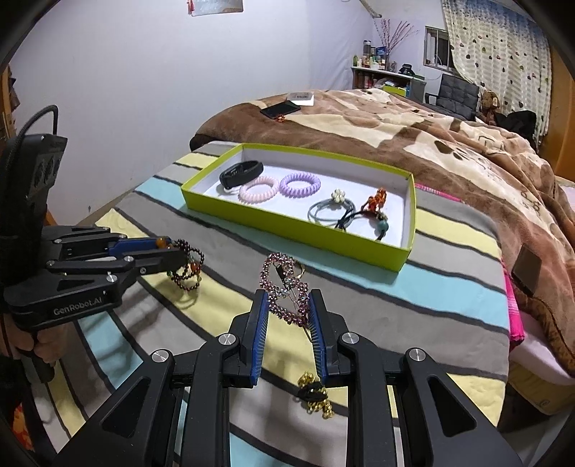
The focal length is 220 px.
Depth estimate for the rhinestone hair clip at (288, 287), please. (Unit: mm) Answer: 125 mm.
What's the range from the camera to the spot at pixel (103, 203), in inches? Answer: 45 in.
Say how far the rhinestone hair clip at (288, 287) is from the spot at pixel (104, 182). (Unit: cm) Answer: 160 cm.
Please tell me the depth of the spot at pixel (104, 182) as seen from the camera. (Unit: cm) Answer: 107 cm.
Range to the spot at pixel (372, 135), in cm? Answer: 61 cm.
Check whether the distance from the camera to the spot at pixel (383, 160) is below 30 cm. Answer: No.
